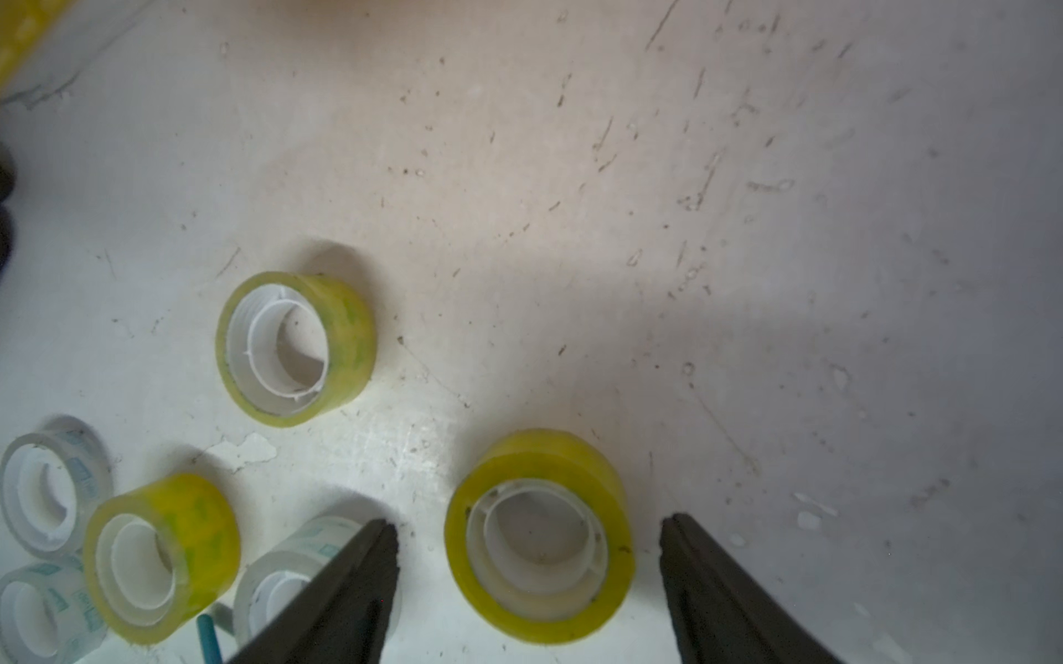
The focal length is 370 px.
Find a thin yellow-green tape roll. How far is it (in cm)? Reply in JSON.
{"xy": [537, 531], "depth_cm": 11.4}
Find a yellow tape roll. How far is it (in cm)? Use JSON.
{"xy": [164, 535], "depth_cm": 12.1}
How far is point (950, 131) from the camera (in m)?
0.088
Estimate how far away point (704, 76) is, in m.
0.098
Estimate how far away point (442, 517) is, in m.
0.120
